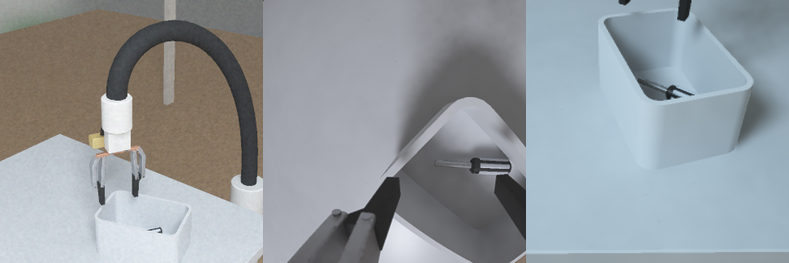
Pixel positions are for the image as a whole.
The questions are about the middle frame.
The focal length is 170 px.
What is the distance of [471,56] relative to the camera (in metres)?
0.19

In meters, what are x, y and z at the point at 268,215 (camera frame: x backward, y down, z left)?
(-0.331, 0.208, 0.346)

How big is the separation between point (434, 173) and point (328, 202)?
0.19m

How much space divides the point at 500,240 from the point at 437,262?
0.14 metres

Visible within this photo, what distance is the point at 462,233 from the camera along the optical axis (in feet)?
0.59

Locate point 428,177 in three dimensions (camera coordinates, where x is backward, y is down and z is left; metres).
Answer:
(-0.218, 0.062, -0.044)

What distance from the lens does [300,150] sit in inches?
10.43

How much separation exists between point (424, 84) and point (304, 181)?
0.26 metres

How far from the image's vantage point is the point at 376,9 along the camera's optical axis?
8.18 inches

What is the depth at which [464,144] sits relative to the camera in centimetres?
20.2

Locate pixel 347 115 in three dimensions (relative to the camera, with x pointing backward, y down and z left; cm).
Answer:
(-23.6, -2.2, 6.7)

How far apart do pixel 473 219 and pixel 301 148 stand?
0.974 ft

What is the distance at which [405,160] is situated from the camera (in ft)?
0.43

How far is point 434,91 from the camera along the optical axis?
20.5 cm

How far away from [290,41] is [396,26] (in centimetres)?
20.3

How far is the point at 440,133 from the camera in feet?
0.68

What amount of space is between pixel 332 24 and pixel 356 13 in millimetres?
43

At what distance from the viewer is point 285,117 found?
0.27m
